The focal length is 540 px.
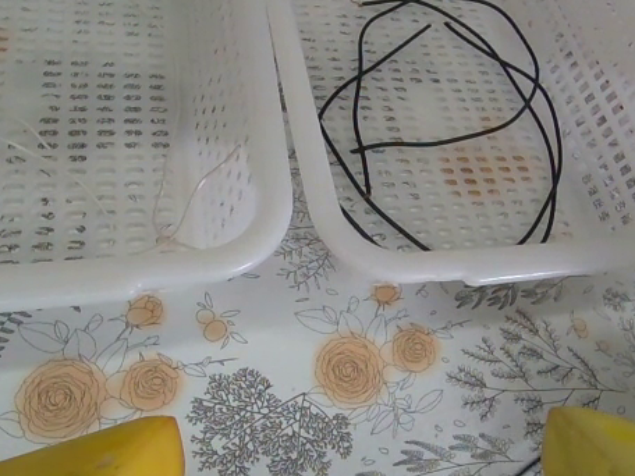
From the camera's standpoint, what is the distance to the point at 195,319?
30.2cm

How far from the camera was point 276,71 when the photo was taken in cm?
26.1

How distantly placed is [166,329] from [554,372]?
23.4cm

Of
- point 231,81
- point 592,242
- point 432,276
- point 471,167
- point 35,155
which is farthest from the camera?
point 471,167

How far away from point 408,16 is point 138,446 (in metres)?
0.442

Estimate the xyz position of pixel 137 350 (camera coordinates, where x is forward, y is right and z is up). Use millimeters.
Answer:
(289, -94, -59)

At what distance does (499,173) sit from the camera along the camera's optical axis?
389 mm

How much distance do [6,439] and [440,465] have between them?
21.5cm

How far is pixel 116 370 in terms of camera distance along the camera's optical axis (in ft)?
0.926

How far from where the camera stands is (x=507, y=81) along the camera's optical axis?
43.9cm

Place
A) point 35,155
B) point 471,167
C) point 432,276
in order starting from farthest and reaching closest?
1. point 471,167
2. point 35,155
3. point 432,276

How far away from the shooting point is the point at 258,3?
278mm

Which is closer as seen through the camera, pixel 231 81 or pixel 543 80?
pixel 231 81

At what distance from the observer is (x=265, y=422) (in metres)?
0.283

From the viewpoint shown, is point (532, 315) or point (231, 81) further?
point (532, 315)

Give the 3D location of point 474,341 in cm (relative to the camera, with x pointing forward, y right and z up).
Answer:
(32.7, 9.6, -6.4)

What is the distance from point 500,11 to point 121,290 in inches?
15.35

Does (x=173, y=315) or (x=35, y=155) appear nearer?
(x=173, y=315)

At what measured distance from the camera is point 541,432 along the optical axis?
0.308 meters

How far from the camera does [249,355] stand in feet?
0.979

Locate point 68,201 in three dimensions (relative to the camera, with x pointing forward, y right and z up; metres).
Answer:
(0.316, -0.141, 0.021)

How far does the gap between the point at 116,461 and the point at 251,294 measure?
23.9cm

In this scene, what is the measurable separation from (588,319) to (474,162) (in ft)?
0.441
